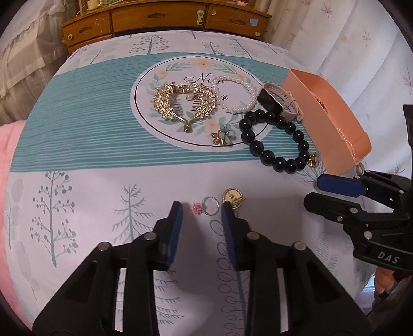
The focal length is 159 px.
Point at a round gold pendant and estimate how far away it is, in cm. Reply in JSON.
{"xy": [232, 197], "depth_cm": 13.6}
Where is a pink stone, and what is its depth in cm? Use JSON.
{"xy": [209, 205], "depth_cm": 13.5}
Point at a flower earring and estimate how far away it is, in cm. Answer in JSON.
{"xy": [224, 134], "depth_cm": 15.7}
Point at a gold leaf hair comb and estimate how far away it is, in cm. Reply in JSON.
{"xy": [165, 103], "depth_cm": 16.7}
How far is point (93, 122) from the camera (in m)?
0.157
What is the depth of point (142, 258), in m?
0.061
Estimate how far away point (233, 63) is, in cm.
24.7
